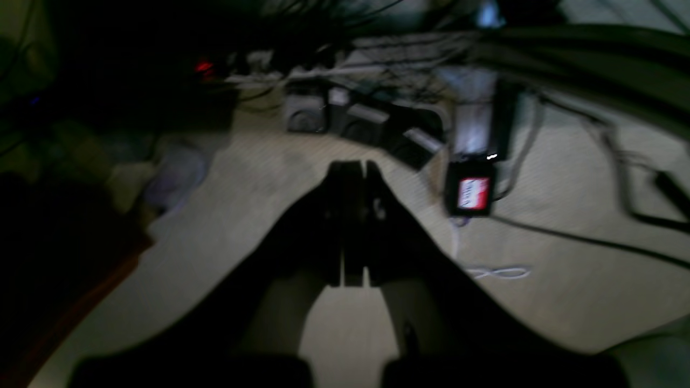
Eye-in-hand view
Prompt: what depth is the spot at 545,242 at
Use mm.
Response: Approximately 396mm

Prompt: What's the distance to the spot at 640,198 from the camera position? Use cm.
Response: Approximately 35.1cm

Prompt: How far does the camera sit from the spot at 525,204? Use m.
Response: Approximately 0.374m

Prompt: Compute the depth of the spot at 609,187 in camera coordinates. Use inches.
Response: Approximately 13.8in

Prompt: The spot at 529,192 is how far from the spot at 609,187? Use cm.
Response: Approximately 9.0cm

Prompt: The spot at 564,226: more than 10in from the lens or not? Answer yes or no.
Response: Yes

